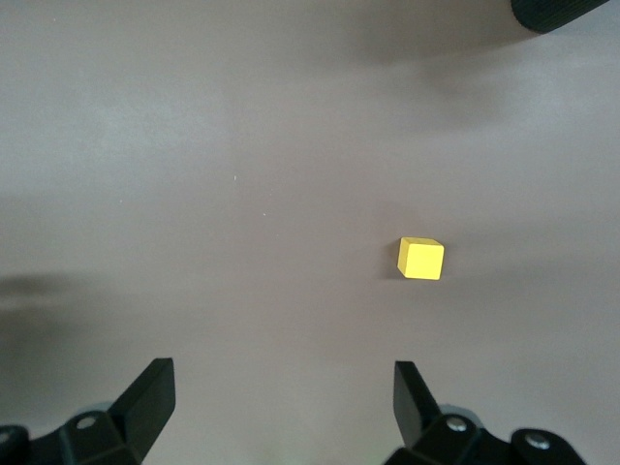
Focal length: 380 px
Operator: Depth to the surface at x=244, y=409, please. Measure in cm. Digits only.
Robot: 61.8
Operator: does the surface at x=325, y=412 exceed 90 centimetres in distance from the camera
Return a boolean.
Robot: False
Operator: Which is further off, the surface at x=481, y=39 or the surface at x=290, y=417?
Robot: surface at x=290, y=417
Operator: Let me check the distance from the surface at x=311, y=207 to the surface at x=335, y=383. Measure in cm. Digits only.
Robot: 28.9
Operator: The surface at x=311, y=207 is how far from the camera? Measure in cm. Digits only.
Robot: 55.4
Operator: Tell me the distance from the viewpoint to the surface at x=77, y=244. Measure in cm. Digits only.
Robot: 56.6
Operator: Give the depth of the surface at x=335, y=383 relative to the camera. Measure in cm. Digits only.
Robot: 60.7
